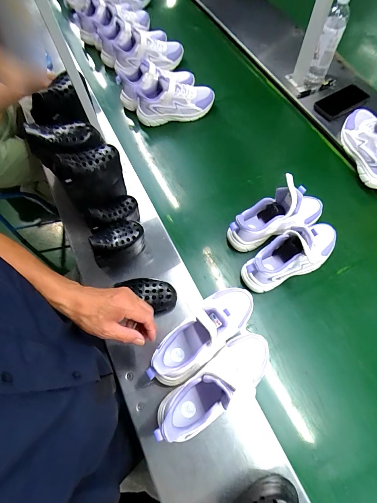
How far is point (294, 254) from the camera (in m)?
0.574
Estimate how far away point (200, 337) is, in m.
0.484
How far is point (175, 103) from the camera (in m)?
0.812
